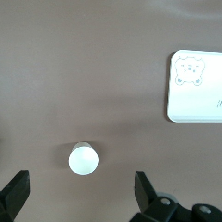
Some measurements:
the cup at <84, 159> separation from fingertips	29.9 cm
